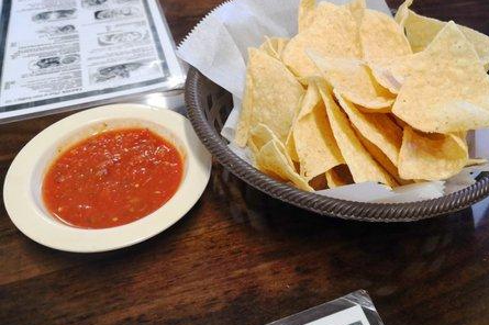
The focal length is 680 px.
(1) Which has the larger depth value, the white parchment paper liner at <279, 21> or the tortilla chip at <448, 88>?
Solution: white parchment paper liner
